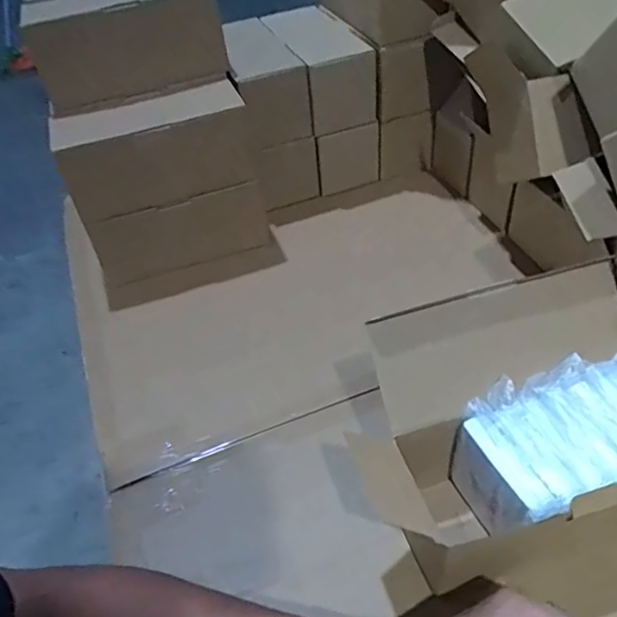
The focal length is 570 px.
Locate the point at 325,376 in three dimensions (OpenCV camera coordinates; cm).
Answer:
(1.8, 7.1, 59.6)

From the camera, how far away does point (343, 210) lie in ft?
2.663

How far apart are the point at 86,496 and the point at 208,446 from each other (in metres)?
1.028

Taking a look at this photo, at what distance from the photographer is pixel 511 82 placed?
58.4 centimetres

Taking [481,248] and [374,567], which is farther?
[481,248]

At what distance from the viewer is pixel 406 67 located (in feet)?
2.422

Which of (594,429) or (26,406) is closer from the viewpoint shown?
(594,429)

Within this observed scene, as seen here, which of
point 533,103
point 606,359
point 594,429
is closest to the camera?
point 594,429

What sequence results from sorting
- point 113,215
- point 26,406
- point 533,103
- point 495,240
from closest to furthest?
point 533,103, point 113,215, point 495,240, point 26,406

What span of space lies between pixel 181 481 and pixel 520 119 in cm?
49.4

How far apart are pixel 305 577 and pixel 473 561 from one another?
0.463 feet

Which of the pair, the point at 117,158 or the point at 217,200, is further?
the point at 217,200

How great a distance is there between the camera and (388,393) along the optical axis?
1.449ft

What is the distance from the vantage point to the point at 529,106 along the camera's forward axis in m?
0.579

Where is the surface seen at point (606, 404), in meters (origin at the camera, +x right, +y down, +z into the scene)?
(0.222, 0.072, 0.428)

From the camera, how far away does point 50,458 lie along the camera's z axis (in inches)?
56.67

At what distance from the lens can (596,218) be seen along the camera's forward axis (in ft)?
1.603

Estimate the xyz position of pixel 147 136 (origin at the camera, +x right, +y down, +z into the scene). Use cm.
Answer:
(-17.0, -18.1, 60.5)

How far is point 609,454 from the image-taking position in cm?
40.3

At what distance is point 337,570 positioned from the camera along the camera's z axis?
466mm

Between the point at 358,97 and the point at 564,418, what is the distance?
0.494 m

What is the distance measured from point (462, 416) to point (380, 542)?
13.1 cm

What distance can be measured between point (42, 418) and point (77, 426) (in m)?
0.096
